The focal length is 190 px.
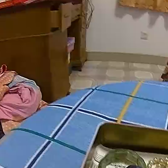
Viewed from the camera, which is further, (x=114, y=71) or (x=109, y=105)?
(x=114, y=71)

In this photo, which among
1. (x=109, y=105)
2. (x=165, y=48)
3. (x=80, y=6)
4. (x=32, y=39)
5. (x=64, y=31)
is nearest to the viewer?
(x=109, y=105)

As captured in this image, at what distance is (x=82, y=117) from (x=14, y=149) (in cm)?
11.9

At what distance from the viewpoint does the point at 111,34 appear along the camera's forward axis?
2.162m

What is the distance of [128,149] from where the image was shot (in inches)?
9.22

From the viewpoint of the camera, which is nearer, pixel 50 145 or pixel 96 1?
pixel 50 145

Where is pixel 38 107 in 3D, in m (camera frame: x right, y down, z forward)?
(-0.280, 0.127, 1.130)

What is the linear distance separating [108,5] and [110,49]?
537 millimetres

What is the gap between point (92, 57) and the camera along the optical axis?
231.0 centimetres

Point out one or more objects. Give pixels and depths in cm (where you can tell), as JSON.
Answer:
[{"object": "green bangle", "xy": [120, 160]}, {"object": "blue plaid cloth", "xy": [37, 166], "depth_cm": 21.7}, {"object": "wooden desk", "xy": [24, 49], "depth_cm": 114.1}, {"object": "open tin box", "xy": [157, 136], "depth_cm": 21.4}]

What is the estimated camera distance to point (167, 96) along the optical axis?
346 millimetres

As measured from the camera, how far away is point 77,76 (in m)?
1.946

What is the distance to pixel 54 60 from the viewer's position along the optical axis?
120.9cm

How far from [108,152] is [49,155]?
0.079 meters

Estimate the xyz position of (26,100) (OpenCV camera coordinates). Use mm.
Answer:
(-333, 80, 1067)

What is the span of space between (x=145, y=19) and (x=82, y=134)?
6.639 feet

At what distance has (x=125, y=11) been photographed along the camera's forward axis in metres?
2.009

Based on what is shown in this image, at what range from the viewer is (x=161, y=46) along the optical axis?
209.9cm
